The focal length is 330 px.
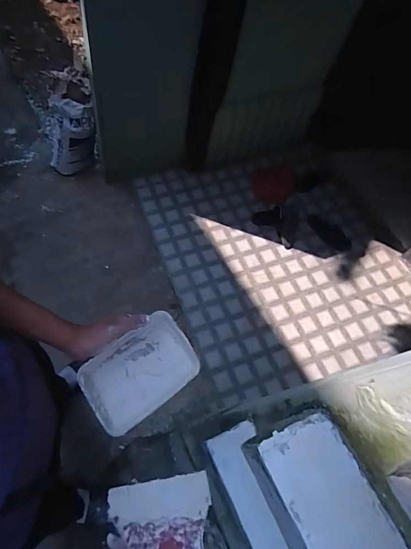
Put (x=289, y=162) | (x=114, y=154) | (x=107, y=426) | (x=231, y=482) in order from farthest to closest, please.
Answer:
(x=289, y=162) → (x=114, y=154) → (x=231, y=482) → (x=107, y=426)

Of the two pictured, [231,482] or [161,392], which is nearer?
[161,392]

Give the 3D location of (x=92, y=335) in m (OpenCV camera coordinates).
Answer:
(-0.172, 0.089, 0.482)

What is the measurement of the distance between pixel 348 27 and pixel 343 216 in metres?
0.933

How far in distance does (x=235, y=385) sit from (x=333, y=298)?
0.698 m

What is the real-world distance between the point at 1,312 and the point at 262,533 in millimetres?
567

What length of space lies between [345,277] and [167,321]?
5.097ft

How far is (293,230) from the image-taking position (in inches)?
78.17

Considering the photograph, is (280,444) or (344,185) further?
(344,185)

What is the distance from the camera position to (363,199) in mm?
2037

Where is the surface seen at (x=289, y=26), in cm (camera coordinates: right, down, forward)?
(32.6, -100.0, 133.6)

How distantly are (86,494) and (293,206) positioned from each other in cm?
174.2

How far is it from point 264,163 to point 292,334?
3.581ft

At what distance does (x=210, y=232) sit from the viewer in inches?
72.72

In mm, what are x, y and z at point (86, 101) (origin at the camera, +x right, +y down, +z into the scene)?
(-606, -875, 1558)

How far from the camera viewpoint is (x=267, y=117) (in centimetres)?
185.1

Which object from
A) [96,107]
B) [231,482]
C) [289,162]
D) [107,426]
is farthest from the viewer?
[289,162]

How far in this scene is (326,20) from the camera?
135.6 cm

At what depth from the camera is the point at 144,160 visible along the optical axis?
196.8 cm

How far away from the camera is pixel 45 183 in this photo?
5.803 ft

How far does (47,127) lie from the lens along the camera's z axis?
2006 mm

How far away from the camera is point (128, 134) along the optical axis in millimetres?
1769

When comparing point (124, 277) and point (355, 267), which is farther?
point (355, 267)
